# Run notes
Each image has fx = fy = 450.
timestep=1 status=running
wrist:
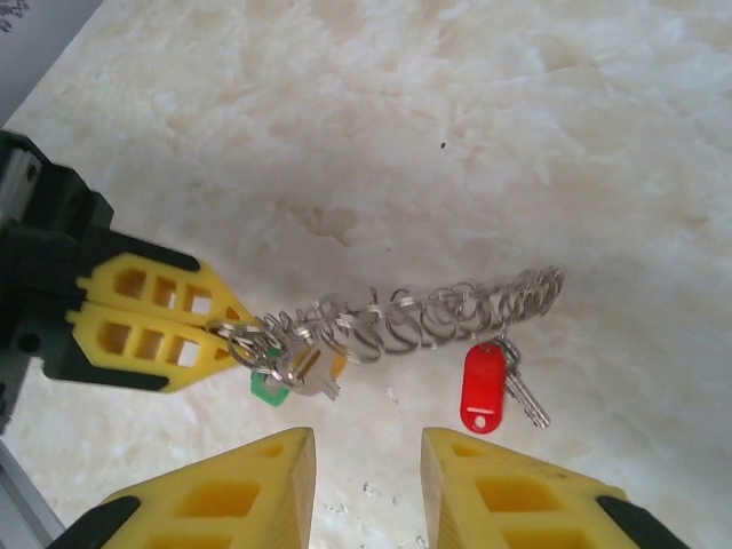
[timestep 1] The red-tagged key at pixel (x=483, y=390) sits 235 mm from the camera.
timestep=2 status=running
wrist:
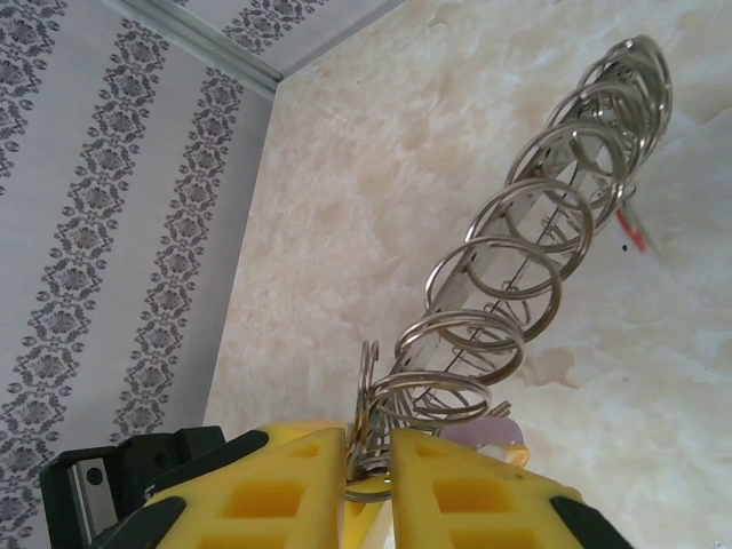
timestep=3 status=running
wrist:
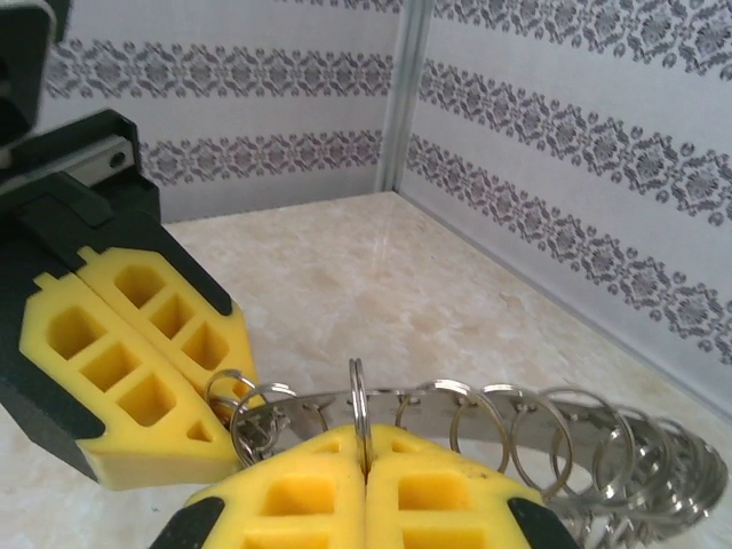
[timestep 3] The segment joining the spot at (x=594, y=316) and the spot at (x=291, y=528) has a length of 650 mm.
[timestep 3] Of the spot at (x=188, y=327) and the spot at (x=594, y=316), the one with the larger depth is the spot at (x=594, y=316).
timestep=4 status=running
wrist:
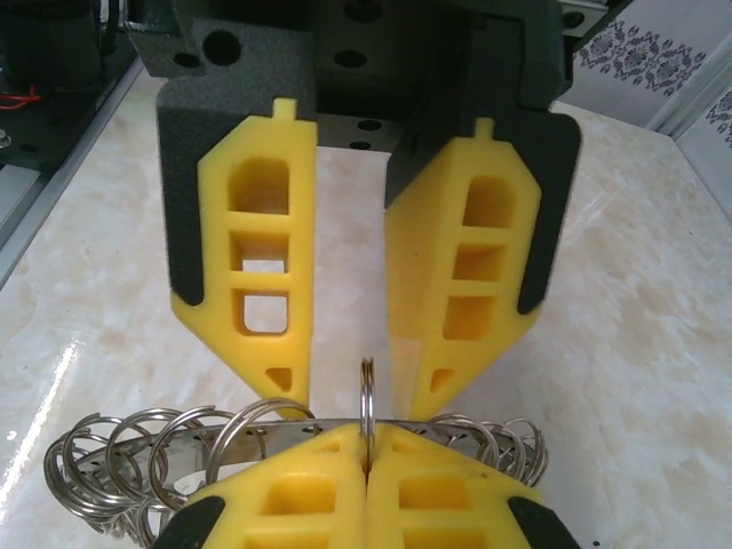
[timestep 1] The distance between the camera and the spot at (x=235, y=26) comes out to 464 mm.
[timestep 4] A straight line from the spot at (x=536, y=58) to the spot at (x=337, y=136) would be 63 mm long.
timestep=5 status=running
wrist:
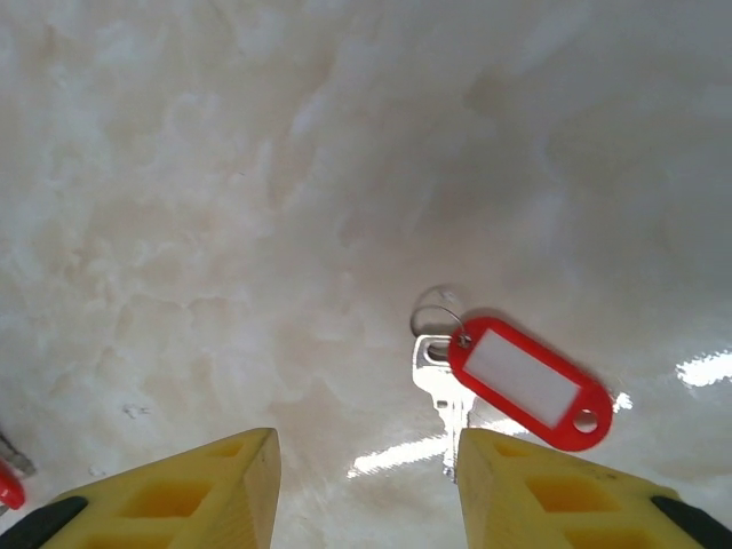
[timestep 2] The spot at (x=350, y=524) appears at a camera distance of 123 mm.
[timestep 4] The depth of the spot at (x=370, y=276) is 338 mm.
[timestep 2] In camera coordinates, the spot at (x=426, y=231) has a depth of 431 mm.
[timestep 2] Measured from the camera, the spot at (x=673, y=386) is 258 mm away.
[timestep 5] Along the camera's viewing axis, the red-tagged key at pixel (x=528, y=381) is 131 mm out.
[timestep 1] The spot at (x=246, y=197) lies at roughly 366 mm from the camera.
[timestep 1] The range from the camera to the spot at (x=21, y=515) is 326 mm.
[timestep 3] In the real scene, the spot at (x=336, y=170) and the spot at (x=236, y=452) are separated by 790 mm, point to point.
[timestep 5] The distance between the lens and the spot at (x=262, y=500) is 81 mm.
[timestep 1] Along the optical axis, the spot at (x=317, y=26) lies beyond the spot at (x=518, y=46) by 89 mm.
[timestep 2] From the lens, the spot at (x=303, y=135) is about 657 mm away.
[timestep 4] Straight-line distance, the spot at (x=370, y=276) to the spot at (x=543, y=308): 152 mm.
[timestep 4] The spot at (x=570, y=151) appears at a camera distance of 86 mm.
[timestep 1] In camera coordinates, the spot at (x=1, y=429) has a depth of 156 mm.
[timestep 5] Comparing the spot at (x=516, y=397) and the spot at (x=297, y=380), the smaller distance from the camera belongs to the spot at (x=516, y=397).
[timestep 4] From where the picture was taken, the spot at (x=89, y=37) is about 333 mm away.
